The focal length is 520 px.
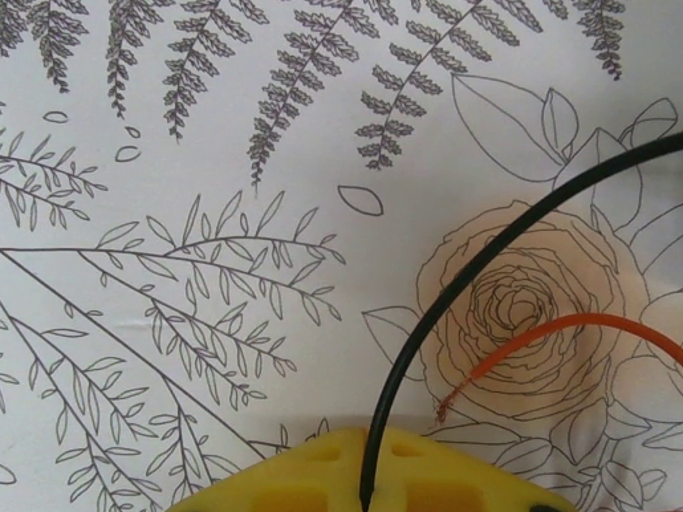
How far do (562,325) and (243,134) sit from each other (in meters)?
0.068

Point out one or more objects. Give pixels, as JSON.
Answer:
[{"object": "black cable", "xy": [486, 250]}, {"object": "orange-red cable", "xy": [592, 320]}]

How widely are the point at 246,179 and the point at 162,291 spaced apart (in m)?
0.027

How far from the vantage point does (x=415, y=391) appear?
0.093m

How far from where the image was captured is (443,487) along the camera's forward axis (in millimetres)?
72

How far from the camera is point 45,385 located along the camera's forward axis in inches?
4.03

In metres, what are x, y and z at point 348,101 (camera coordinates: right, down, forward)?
(0.001, -0.029, 0.096)

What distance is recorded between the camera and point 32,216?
4.07 inches

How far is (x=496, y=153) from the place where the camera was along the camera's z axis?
0.303ft

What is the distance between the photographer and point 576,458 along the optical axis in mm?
89

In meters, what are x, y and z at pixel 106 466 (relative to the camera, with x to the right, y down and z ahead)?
(-0.046, 0.041, 0.100)

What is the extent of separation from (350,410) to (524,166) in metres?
0.054

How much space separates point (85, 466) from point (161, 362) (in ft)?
0.085

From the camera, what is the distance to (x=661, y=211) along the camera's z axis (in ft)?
0.290

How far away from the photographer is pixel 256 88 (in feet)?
0.322
